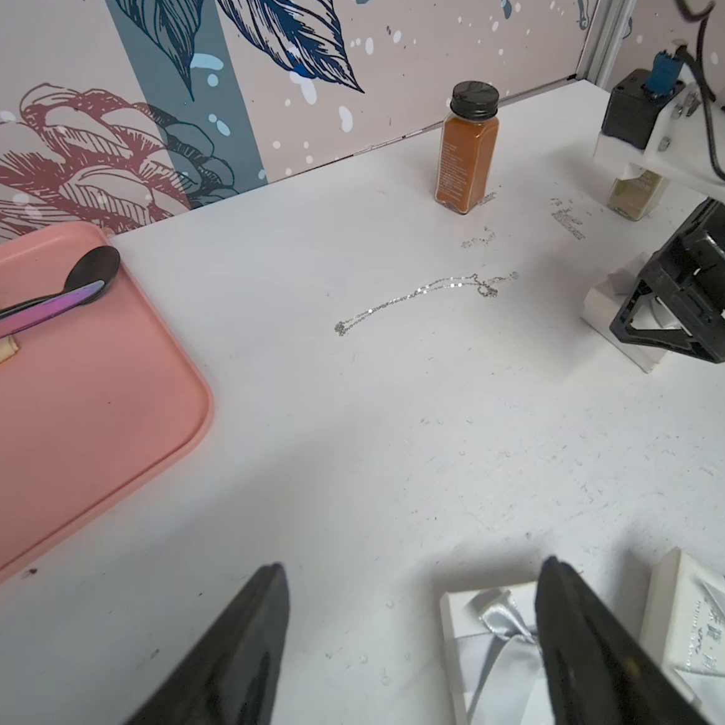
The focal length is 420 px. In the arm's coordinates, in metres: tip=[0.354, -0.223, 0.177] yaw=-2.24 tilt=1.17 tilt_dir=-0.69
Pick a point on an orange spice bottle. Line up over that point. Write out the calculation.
Orange spice bottle: pixel (465, 153)
Where the gripper would land: (393, 658)
Error right in the picture: about 0.057 m
Error up in the picture: about 0.358 m
Picture right, in the arm's axes = (cos(yaw), sin(yaw)) = (cos(-2.24), sin(-2.24)) = (-0.620, -0.784)
Picture up, in the arm's axes = (-sin(yaw), cos(yaw)) = (0.784, -0.620)
Move = error right * picture right + error up * picture up = 0.057 * (-0.620, -0.784) + 0.358 * (0.784, -0.620) = (0.245, -0.267) m
Goal = tip + move = (0.354, -0.223) + (0.245, -0.267) = (0.599, -0.490) m
Length of the move = sqrt(0.245^2 + (-0.267)^2) = 0.362 m
Lined up before the move (within 0.02 m)? 0.362 >= 0.02, so no
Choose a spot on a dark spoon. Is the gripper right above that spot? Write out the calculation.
Dark spoon: pixel (10, 315)
Where the gripper would land: (393, 658)
Error right in the picture: about -0.300 m
Error up in the picture: about 0.200 m
Picture right, in the arm's axes = (cos(yaw), sin(yaw)) = (cos(-2.24), sin(-2.24)) = (-0.620, -0.784)
Picture up, in the arm's axes = (-sin(yaw), cos(yaw)) = (0.784, -0.620)
Move = error right * picture right + error up * picture up = -0.300 * (-0.620, -0.784) + 0.200 * (0.784, -0.620) = (0.343, 0.111) m
Goal = tip + move = (0.354, -0.223) + (0.343, 0.111) = (0.697, -0.112) m
Length of the move = sqrt(0.343^2 + 0.111^2) = 0.361 m
Lined up (within 0.02 m)? 0.361 >= 0.02, so no
